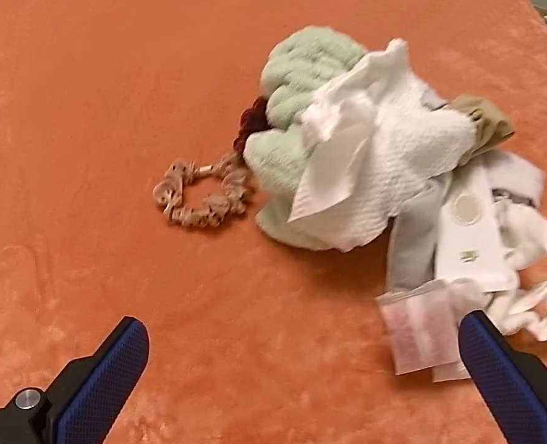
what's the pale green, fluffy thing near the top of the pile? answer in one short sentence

it looks like a puffy, soft fabric item, maybe a plush headband or scrunchie.

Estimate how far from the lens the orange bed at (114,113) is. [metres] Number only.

0.370

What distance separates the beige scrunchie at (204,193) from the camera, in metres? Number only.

0.307

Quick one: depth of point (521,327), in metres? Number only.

0.192

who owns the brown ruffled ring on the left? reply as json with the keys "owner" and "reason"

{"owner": null, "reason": "can't tell from the photo who it belongs to"}

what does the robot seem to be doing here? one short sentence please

it seems to be getting ready to pick up or tidy a pile of small soft items.

